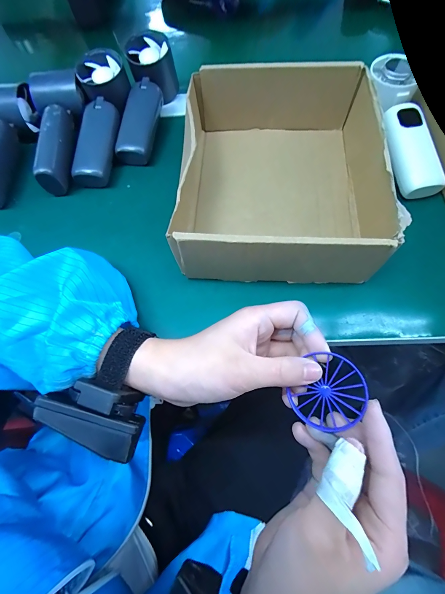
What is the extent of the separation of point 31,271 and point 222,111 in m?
0.27

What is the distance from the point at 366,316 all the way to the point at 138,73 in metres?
0.37

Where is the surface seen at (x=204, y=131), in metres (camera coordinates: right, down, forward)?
(-0.023, -0.203, 0.352)

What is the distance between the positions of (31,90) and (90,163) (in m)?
0.13

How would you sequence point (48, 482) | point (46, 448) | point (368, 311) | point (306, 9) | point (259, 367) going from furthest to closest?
point (306, 9) → point (46, 448) → point (48, 482) → point (368, 311) → point (259, 367)

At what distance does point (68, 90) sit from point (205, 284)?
0.28 meters

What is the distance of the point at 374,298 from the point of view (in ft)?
0.86

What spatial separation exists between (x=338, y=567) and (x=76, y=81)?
482mm

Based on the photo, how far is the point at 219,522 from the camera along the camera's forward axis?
1.084 ft

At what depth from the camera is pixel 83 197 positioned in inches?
12.92

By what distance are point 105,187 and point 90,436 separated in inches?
10.39

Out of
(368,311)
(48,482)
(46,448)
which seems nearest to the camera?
(368,311)

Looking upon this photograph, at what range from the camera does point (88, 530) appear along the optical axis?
0.937 feet

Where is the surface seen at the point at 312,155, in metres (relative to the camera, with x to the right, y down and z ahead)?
(0.103, -0.162, 0.327)

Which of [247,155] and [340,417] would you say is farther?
[247,155]

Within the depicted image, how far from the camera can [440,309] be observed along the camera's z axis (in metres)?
0.25

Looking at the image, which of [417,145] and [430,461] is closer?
[417,145]

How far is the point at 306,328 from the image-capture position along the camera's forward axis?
0.659ft

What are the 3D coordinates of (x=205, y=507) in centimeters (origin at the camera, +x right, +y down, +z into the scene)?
(-2.1, 25.7, 34.9)

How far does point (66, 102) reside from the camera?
0.34 m

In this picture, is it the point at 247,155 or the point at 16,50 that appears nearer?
the point at 247,155

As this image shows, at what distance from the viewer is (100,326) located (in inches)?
8.13

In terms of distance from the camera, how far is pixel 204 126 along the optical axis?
0.35 metres
